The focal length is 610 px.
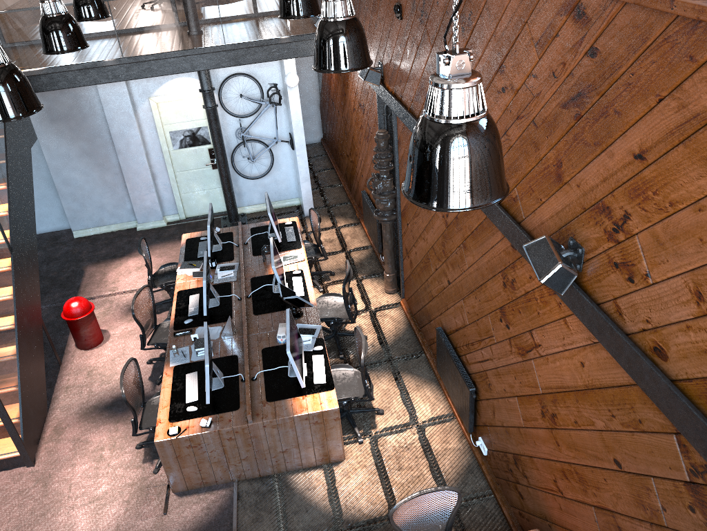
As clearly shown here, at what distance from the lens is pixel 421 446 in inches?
248

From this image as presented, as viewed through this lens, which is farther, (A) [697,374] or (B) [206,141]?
(B) [206,141]

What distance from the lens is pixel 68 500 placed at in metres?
6.08

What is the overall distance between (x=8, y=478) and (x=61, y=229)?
5.90 metres

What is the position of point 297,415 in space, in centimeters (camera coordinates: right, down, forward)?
(-53, 142, 581)

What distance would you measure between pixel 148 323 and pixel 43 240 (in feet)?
15.7

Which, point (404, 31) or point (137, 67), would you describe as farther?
point (137, 67)

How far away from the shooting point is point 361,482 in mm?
5999

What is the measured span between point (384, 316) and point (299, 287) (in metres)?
1.33

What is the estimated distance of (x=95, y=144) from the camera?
33.6ft

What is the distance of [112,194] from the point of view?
35.2 feet

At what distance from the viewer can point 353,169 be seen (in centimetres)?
1061

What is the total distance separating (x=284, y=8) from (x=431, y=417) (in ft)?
14.9

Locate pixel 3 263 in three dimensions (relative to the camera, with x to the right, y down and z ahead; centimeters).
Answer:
(-384, -2, 672)

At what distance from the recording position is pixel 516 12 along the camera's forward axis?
146 inches

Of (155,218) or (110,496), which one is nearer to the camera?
(110,496)

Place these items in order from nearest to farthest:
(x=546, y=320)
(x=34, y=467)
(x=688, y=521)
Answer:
1. (x=688, y=521)
2. (x=546, y=320)
3. (x=34, y=467)

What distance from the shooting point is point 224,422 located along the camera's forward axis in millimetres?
5811

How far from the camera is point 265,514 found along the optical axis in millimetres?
5781

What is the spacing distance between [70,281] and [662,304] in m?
9.04

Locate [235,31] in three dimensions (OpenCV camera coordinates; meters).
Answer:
(-1.62, -3.20, 8.39)

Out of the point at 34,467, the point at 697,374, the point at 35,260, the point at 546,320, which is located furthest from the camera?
the point at 35,260

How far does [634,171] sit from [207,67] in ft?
23.3
